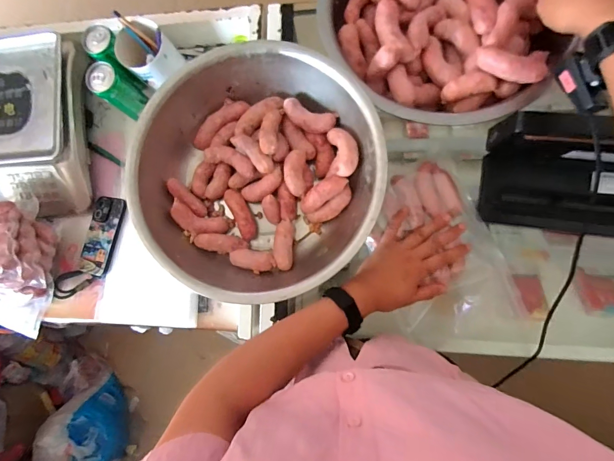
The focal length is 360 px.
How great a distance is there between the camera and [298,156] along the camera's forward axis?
56.6cm

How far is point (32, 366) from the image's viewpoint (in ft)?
4.226

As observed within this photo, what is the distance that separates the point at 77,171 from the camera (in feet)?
2.213

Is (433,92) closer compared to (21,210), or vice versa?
(433,92)

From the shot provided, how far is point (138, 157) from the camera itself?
0.534 m

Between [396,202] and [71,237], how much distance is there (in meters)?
0.646

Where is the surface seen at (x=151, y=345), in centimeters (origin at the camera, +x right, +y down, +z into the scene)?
(-72.1, 52.8, 161.6)

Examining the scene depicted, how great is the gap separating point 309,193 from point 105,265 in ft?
1.417

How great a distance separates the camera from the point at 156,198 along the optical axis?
566 mm

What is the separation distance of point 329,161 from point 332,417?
1.267 feet

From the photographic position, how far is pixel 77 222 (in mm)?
723

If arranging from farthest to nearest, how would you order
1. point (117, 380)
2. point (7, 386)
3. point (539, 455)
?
point (117, 380), point (7, 386), point (539, 455)

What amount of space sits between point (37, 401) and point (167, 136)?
1.383 metres

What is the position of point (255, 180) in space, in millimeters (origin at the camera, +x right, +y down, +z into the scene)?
(-86, -82, 583)

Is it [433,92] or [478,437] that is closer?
[478,437]

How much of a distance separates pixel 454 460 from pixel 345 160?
398 mm

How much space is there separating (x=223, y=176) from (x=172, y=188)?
86 millimetres

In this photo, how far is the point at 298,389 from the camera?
37.9 centimetres

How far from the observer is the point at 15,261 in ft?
1.916

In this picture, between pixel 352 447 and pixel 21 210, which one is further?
pixel 21 210

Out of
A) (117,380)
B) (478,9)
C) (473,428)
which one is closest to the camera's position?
(473,428)

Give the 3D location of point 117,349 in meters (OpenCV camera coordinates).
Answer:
(-0.839, 0.524, 1.539)

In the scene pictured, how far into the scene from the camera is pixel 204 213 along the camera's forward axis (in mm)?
600
